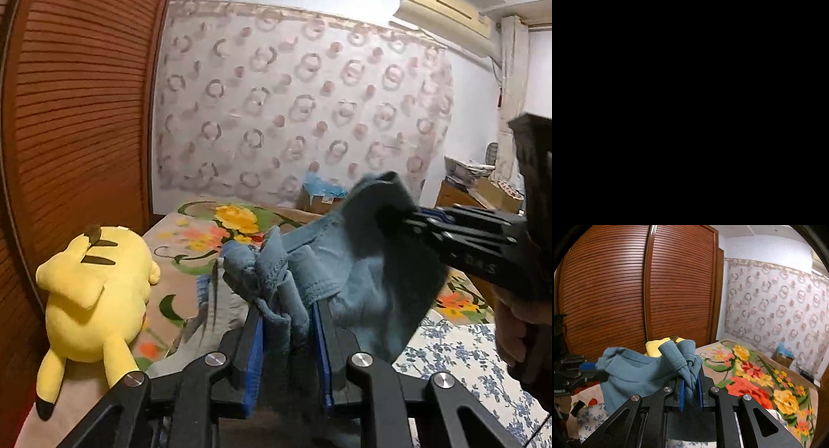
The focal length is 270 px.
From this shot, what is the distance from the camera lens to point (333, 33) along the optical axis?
1.538m

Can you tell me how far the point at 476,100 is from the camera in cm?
162.3

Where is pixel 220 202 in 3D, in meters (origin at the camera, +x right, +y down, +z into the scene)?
(-0.271, -0.106, 1.312)

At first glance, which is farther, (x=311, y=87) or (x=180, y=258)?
(x=311, y=87)

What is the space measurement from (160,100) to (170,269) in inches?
60.79

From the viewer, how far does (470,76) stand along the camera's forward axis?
1.553 meters

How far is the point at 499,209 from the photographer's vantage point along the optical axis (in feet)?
4.339

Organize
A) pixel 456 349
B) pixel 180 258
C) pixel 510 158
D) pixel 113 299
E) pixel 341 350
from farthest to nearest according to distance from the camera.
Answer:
pixel 510 158 > pixel 180 258 > pixel 113 299 > pixel 456 349 > pixel 341 350

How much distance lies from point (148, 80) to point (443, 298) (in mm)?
1395

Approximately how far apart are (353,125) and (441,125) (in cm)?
73.6

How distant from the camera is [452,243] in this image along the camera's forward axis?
0.144 m

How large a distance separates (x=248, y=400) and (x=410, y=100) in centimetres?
214.7

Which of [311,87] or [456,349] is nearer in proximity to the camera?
[456,349]

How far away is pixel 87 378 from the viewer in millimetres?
379

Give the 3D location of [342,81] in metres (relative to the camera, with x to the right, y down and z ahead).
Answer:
(0.449, -1.008, 1.689)

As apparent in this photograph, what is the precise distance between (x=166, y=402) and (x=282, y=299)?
2.32 inches

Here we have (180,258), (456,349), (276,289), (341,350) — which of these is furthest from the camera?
(180,258)

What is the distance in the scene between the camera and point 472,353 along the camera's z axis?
1.012 ft

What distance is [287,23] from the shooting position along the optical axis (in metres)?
1.520

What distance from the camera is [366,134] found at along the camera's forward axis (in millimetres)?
1830

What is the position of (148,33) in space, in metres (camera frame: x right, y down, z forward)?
(-0.484, -0.722, 0.751)

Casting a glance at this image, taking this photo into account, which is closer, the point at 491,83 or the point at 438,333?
the point at 438,333

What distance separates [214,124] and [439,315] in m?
1.774
